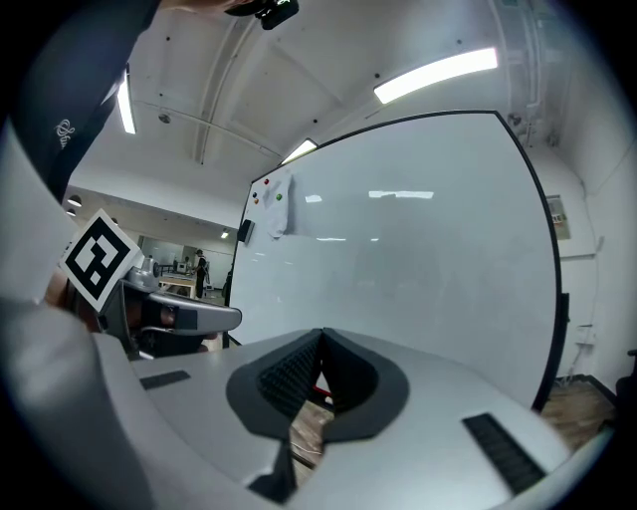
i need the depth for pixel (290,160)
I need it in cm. 65.7
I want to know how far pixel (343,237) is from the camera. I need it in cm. 42.6
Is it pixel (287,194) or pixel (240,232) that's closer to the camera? pixel (287,194)
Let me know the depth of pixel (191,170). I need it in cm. 220.9
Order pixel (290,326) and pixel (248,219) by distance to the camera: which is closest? pixel (290,326)
